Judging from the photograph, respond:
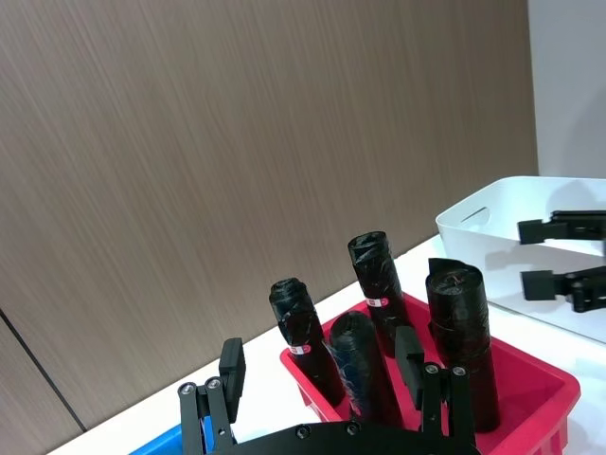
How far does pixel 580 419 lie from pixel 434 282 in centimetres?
19.3

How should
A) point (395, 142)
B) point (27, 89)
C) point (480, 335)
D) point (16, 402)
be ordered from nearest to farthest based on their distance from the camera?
point (480, 335) < point (27, 89) < point (16, 402) < point (395, 142)

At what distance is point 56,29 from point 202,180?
23.6cm

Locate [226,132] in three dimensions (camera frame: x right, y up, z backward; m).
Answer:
(-0.111, 0.128, -0.528)

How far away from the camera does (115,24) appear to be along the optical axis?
0.45 meters

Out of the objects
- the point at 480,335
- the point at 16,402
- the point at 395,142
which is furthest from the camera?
the point at 395,142

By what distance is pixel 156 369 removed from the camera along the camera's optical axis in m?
0.55

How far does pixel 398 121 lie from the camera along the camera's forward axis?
0.66 m

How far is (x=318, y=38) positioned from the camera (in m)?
0.56

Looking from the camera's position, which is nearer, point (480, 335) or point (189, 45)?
point (480, 335)

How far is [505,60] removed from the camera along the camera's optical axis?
74.4 cm

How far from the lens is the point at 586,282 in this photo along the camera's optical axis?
0.22 m

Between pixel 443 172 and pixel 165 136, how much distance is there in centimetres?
51.3

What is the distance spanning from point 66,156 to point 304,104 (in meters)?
0.33

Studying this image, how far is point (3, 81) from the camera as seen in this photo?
1.343 feet

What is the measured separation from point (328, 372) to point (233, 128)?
1.136 ft

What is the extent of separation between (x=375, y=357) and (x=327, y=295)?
372 mm

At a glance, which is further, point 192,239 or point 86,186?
point 192,239

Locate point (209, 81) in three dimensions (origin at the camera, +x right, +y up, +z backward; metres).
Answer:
(-0.129, 0.191, -0.505)

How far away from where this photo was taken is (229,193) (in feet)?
1.79

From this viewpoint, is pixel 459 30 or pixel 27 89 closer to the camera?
pixel 27 89

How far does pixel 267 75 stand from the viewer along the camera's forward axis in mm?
538

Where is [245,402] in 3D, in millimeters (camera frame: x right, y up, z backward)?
(-77, -234, -483)
